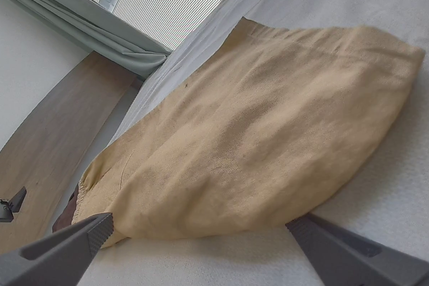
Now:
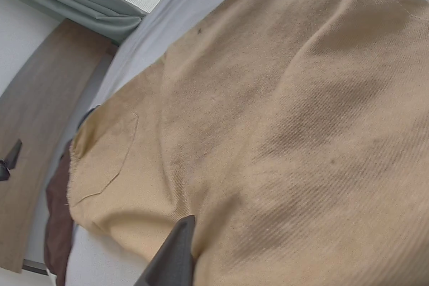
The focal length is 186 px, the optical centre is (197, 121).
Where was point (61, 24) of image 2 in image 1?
[89, 56]
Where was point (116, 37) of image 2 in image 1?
[141, 73]
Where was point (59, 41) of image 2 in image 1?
[85, 72]
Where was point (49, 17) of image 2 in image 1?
[78, 47]
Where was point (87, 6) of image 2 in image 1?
[114, 41]
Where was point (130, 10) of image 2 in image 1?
[156, 48]
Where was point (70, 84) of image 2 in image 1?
[92, 116]
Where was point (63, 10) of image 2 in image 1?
[92, 43]
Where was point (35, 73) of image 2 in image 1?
[59, 102]
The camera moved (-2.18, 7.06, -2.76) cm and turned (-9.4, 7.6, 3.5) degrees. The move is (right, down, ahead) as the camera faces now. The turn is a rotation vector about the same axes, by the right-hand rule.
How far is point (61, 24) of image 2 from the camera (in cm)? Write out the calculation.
Match in image 1: (89, 56)
Lens distortion: too large to triangulate
Depth by eye: about 101.8 cm
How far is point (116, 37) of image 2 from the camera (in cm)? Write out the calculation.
Match in image 1: (141, 73)
Lens distortion: too large to triangulate
Depth by eye: about 116.1 cm
